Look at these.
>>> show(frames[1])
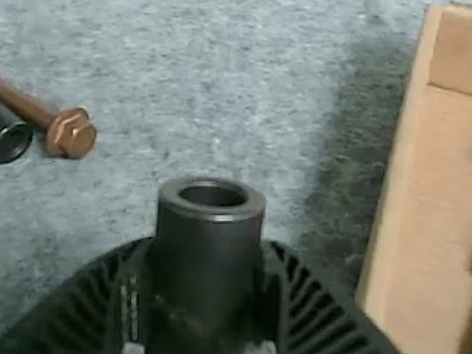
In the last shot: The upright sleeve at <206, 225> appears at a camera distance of 11.5 cm.
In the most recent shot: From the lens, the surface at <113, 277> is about 11.4 cm away.
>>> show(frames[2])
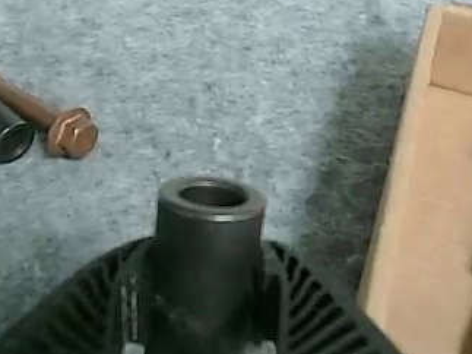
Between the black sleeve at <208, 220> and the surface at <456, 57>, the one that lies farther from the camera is the surface at <456, 57>.
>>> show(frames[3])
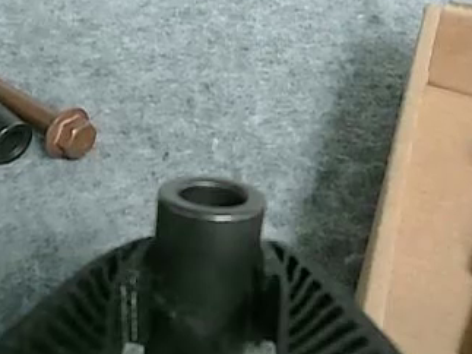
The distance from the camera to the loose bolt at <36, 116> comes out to 24.0 cm.
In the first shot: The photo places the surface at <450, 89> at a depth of 27.9 cm.
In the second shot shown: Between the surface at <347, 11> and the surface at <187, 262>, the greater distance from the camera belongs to the surface at <347, 11>.
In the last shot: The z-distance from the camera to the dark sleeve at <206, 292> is 11.6 cm.
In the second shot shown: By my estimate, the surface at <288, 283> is 11.4 cm from the camera.
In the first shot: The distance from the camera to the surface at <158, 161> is 24.5 cm.
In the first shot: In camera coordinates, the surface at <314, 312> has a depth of 10.7 cm.
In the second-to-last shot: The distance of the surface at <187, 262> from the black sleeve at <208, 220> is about 0.9 cm.
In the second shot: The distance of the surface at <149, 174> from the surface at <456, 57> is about 13.3 cm.
